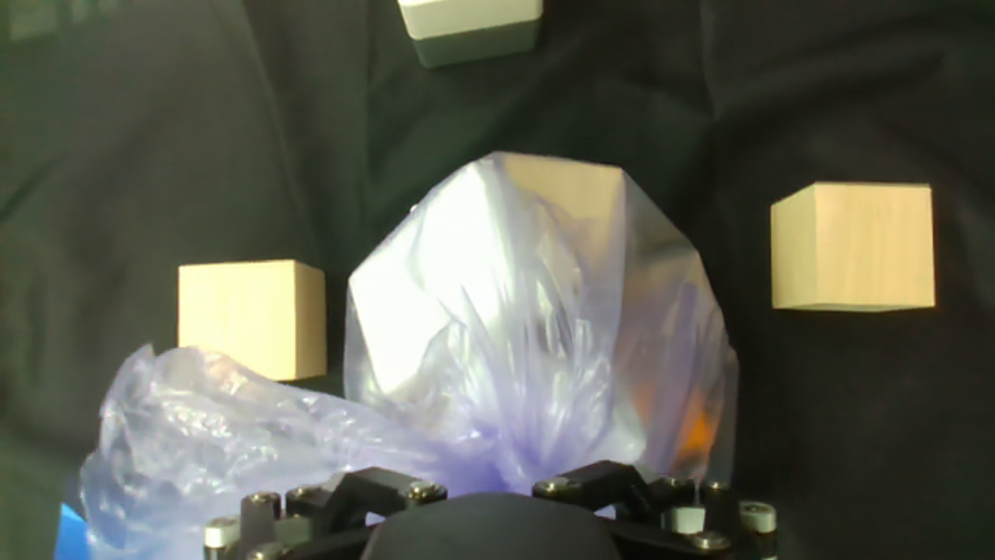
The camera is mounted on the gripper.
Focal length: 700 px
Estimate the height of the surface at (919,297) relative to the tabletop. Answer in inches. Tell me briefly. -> Relative to the tabletop, the height of the surface at (919,297) is 2.0 inches.
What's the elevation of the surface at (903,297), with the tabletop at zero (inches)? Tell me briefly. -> The surface at (903,297) is 2.0 inches above the tabletop.
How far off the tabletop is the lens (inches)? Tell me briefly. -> The camera is 15.9 inches above the tabletop.
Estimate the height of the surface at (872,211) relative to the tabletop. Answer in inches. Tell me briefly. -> The surface at (872,211) is 2.1 inches above the tabletop.
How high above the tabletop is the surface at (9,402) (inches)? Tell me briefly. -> Measured up from the tabletop, the surface at (9,402) is at 0.0 inches.
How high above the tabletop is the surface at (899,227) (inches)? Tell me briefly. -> The surface at (899,227) is 2.0 inches above the tabletop.
